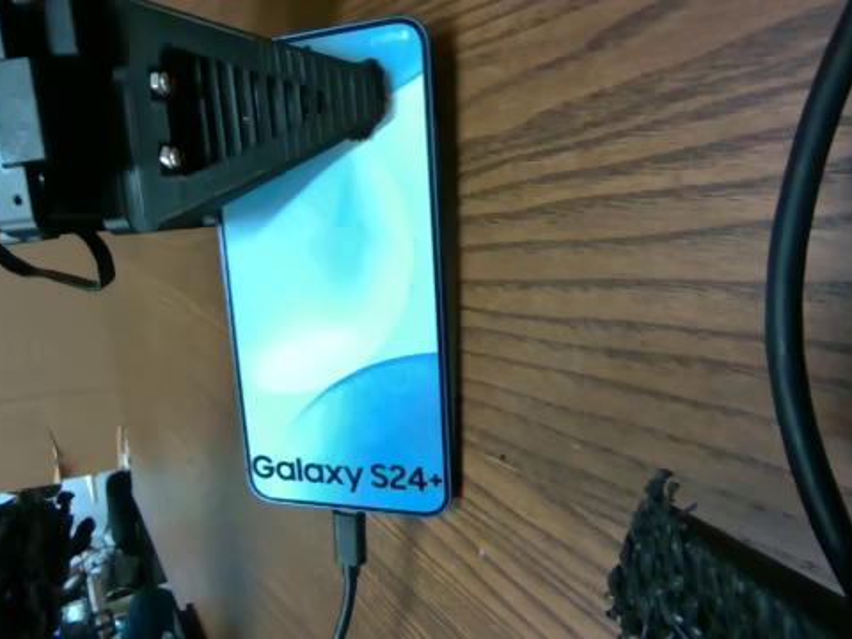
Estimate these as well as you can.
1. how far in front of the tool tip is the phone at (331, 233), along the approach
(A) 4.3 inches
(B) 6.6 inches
(A) 4.3 inches
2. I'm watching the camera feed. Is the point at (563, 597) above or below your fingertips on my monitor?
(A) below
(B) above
(A) below
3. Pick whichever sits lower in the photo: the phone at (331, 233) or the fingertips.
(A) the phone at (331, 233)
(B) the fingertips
(B) the fingertips
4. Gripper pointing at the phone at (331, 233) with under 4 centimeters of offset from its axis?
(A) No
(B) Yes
(B) Yes
